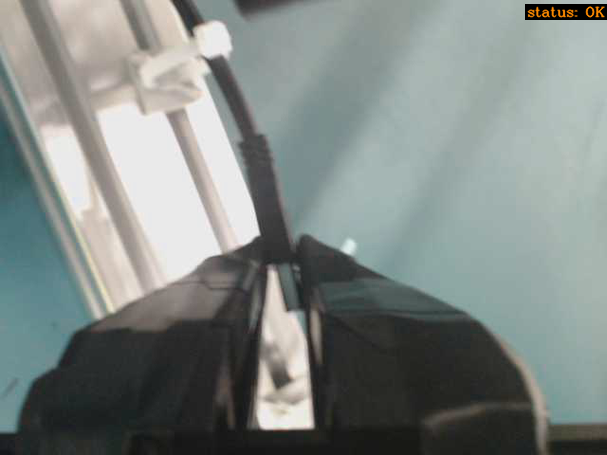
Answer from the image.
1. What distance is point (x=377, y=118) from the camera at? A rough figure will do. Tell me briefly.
About 28 centimeters.
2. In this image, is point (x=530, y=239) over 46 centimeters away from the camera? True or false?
false
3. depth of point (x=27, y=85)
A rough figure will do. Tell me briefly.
Close to 17 centimeters.
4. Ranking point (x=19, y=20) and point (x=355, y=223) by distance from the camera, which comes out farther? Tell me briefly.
point (x=355, y=223)
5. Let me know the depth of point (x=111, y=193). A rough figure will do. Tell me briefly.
18 centimeters, roughly.
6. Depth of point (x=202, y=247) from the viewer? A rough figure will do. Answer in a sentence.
That's 20 centimeters.
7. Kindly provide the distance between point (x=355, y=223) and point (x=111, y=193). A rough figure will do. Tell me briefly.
12 centimeters or so.
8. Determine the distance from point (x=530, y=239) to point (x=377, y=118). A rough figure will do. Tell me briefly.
Roughly 12 centimeters in a straight line.
